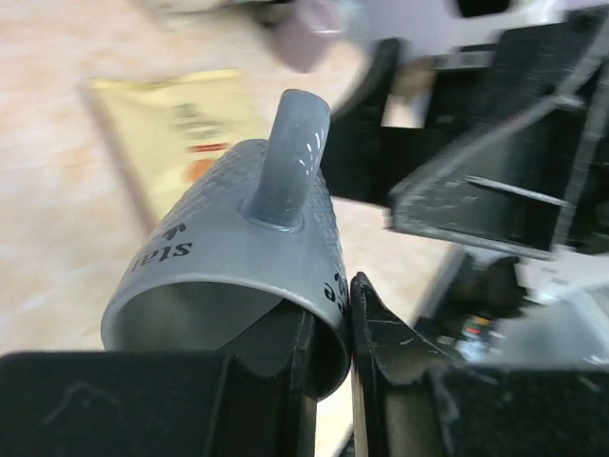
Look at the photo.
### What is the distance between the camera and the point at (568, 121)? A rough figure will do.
Approx. 0.16 m

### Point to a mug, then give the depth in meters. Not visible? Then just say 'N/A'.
(237, 238), 0.10 m

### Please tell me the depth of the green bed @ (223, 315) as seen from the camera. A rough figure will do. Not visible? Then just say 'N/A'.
N/A

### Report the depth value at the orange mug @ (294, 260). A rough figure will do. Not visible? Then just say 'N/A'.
N/A

